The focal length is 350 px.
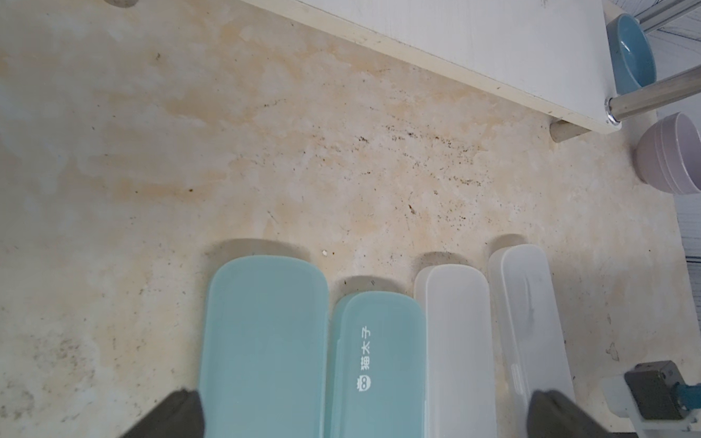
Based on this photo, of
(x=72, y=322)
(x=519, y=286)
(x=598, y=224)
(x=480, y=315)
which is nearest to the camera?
(x=72, y=322)

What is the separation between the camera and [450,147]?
1.104ft

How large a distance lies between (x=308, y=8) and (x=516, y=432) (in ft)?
1.187

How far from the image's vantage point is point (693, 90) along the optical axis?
318 mm

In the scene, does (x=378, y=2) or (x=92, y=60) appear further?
(x=378, y=2)

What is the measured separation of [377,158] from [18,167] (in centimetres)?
22.0

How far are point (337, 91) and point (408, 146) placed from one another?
7.7 centimetres

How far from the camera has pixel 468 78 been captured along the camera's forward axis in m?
0.276

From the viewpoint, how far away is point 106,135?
19.7 centimetres

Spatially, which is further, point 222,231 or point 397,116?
point 397,116

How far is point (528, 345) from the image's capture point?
32.5 cm

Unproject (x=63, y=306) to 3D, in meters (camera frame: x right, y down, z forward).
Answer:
(-0.142, 0.040, 0.179)

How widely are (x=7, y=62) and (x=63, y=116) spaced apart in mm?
33

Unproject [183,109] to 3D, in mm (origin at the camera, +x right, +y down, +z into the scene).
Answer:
(-104, -64, 219)

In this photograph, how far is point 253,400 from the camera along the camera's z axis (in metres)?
0.203

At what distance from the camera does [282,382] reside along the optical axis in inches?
8.33

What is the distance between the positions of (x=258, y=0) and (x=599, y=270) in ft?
1.558

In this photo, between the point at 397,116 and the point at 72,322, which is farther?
the point at 397,116

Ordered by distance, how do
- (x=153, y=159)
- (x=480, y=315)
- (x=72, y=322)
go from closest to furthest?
(x=72, y=322), (x=153, y=159), (x=480, y=315)

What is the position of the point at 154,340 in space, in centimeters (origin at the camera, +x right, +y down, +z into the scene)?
(-10.6, 6.1, 19.7)

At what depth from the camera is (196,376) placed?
8.10 inches

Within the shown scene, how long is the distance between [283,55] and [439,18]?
11.9cm

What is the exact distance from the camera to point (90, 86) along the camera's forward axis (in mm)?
196
